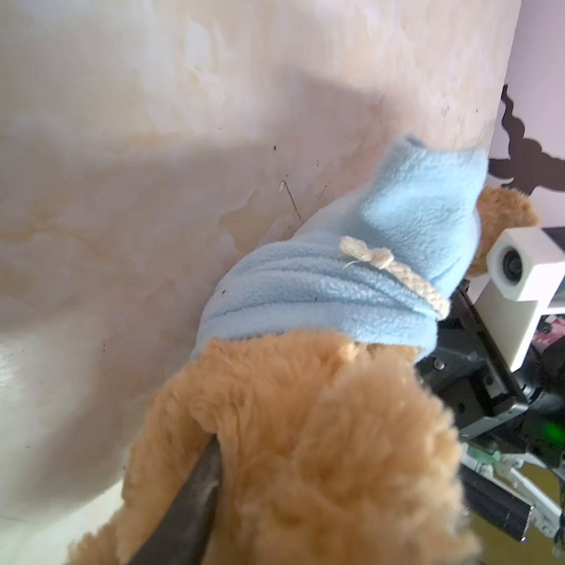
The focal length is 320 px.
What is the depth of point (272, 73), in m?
0.16
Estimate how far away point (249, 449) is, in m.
0.08
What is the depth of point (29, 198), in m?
0.10
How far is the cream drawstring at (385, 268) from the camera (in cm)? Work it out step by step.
True size ≈ 4.8 cm
Endpoints: (340, 242), (449, 305)
Size in the image = √((449 − 340)² + (305 − 242)²) = 126 px
Distance from the camera = focal length × true size ÷ size in the image = 320 × 4.8 ÷ 126 = 12.2 cm
